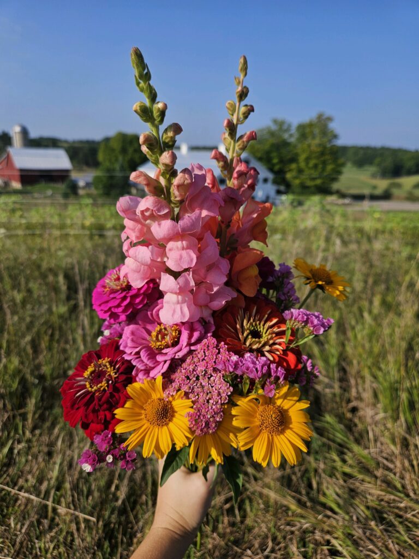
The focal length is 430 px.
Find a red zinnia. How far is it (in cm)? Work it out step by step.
Location: (97, 389)
Edges: (82, 428), (117, 340)
Span in the image = √((117 − 82)² + (428 − 340)²) = 95 px
Physical span ≈ 8.0 cm
Depth = focal length × physical span ÷ span in the image = 430 × 8.0 ÷ 95 = 36.2 cm
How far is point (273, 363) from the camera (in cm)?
33.6
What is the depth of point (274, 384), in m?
0.336
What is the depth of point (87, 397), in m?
0.353
